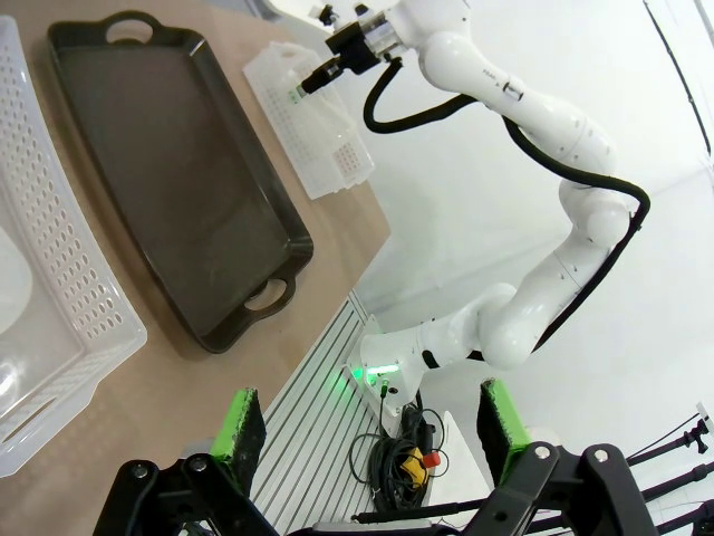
What's the camera's distance to the spot at <614, 379>?
Answer: Somewhere near 169.3 cm.
Need depth of the spot at <327, 371> from the camera.
Answer: Maybe 83.4 cm.
Distance of the spot at <239, 114> from the lens?
Answer: Estimated at 53.1 cm.
How far does the spot at <567, 381> lie from the point of view of this shot?
Answer: Around 177.6 cm.
